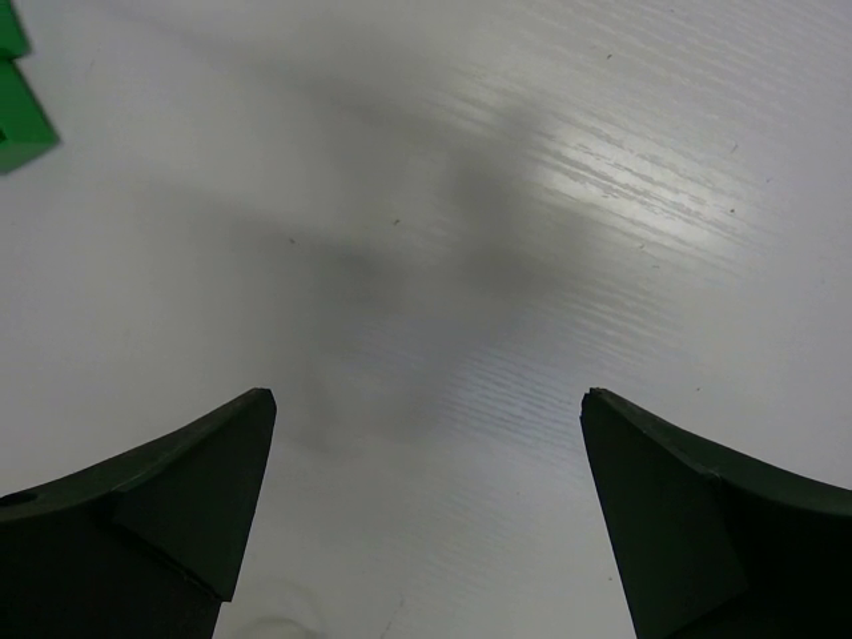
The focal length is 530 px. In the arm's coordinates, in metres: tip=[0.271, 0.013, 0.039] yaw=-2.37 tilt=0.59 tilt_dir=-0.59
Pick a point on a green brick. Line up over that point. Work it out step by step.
Green brick: at (28, 133)
Going straight down, the gripper lands at: (447, 339)
Gap right in the picture ≈ -0.150 m
Gap up in the picture ≈ 0.077 m
Picture right, in the arm's axes = (cos(yaw), sin(yaw)) = (cos(-2.37), sin(-2.37)) = (-0.717, -0.697)
Picture up, in the arm's axes = (-sin(yaw), cos(yaw)) = (0.697, -0.717)
Move = gap right · picture right + gap up · picture up = -0.150 · (-0.717, -0.697) + 0.077 · (0.697, -0.717) = (0.161, 0.049) m
Target = tip + move = (0.271, 0.013) + (0.161, 0.049) = (0.432, 0.062) m
Distance to move = √(0.161² + 0.049²) = 0.168 m
Already lined up (within 0.02 m)? 0.168 ≥ 0.02, so no
